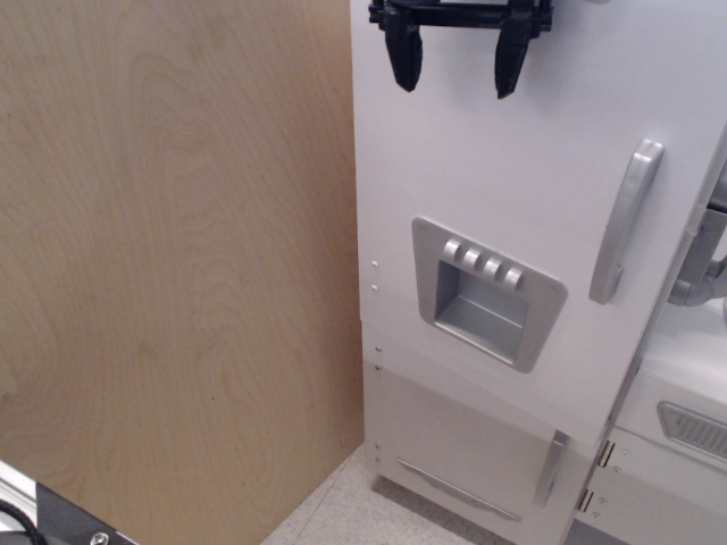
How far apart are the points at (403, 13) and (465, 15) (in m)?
0.03
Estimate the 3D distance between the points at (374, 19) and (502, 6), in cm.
7.2
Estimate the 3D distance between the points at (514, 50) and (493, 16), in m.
0.02
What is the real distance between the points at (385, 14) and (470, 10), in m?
0.05
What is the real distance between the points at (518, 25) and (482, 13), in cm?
2.3
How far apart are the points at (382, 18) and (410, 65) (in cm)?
3.0
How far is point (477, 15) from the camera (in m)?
0.38
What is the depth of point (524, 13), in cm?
36.1
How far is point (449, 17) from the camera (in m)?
0.38
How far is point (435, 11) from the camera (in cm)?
38.1
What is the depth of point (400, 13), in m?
0.38
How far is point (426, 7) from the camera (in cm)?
38.3
